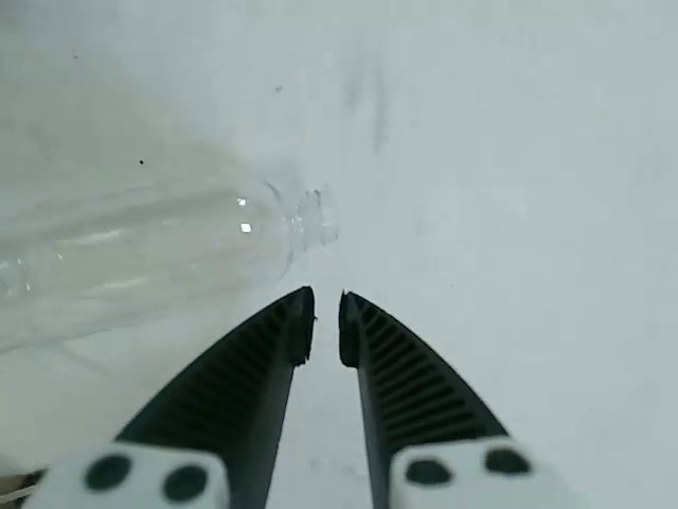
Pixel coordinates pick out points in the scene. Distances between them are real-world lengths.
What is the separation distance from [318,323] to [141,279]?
0.234ft

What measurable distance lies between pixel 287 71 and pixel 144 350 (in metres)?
0.121

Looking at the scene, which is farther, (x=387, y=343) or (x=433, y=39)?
(x=433, y=39)

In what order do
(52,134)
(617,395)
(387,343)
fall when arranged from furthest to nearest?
1. (617,395)
2. (52,134)
3. (387,343)

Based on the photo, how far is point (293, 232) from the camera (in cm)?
18.7

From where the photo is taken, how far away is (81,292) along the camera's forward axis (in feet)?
0.590

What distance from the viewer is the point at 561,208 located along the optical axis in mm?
204

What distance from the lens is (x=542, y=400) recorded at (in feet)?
0.748

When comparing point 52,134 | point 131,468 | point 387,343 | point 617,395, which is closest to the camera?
point 131,468

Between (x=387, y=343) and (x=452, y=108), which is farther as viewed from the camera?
(x=452, y=108)

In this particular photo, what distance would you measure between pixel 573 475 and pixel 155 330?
0.715ft

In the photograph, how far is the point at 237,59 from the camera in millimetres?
169

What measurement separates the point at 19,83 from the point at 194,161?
0.061 metres

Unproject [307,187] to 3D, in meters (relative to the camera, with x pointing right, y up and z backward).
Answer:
(-0.015, 0.026, -0.183)

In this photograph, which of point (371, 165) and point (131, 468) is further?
point (371, 165)

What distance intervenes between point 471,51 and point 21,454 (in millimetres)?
240

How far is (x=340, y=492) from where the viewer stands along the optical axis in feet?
0.740

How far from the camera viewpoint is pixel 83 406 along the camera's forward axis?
19.2 cm

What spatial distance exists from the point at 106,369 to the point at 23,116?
97 millimetres

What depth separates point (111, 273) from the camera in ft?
0.590

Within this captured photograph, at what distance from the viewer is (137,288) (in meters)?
0.183

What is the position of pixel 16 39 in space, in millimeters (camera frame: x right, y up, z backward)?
(-109, 71, -156)

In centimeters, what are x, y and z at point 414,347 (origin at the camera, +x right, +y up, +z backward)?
(1.6, -2.2, -11.1)
